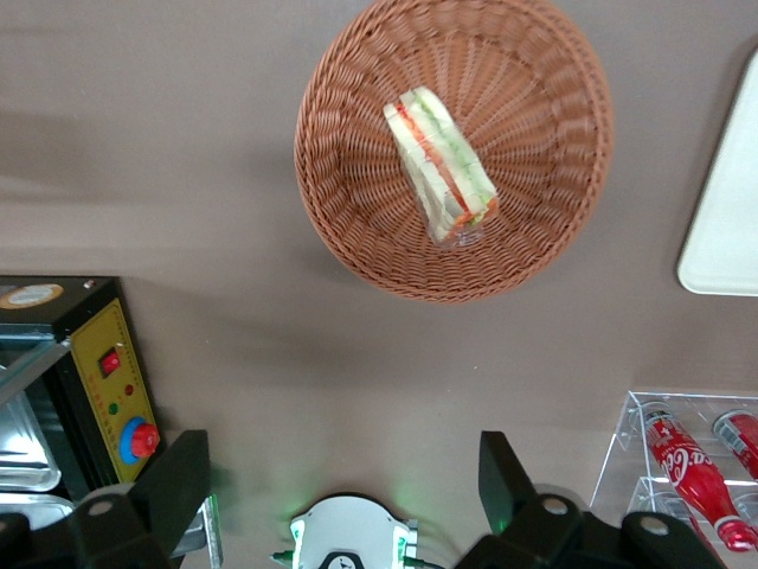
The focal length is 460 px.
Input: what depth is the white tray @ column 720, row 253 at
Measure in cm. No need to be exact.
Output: 50
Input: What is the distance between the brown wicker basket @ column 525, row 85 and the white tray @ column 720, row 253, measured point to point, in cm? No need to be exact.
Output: 29
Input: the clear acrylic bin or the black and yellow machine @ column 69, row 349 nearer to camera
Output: black and yellow machine
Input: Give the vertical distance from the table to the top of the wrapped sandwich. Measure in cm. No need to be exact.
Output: 13
